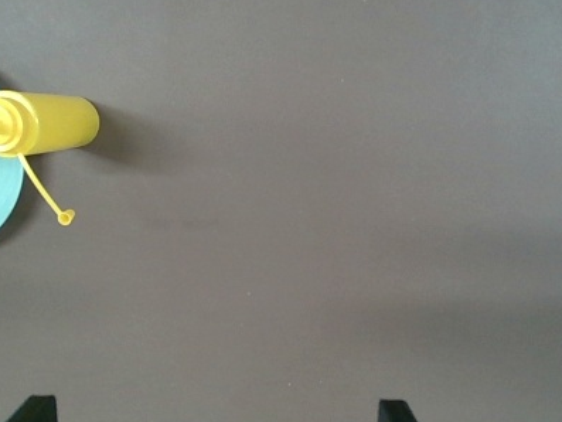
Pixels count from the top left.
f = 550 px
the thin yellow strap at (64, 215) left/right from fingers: left 13.5 centimeters
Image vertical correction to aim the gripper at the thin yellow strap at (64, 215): up
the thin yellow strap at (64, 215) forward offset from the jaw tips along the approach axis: 26.0 centimeters
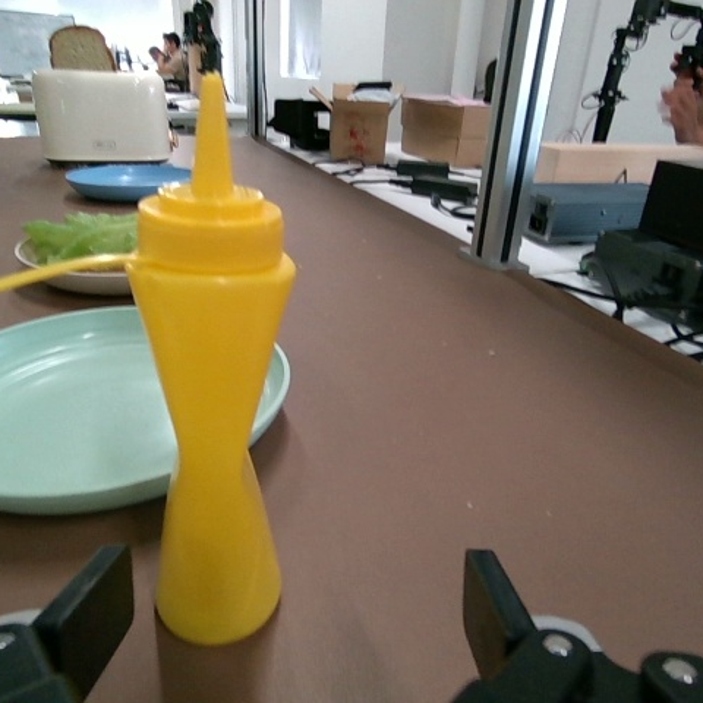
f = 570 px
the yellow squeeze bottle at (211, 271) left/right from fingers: left 2.0 centimeters
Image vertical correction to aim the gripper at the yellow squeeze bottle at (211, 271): up
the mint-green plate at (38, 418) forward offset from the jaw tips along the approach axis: 14.3 centimeters
